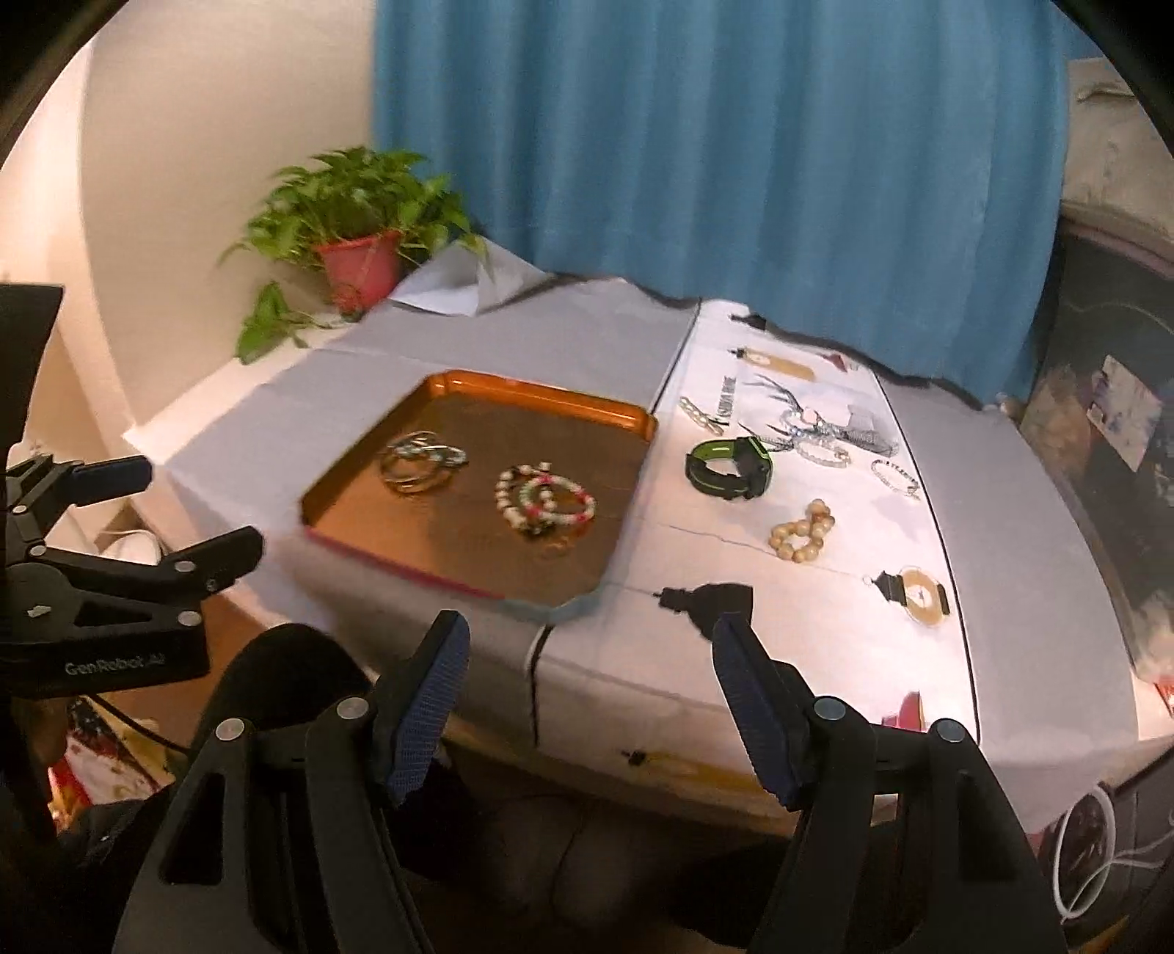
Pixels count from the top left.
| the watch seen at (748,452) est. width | 7.3 cm |
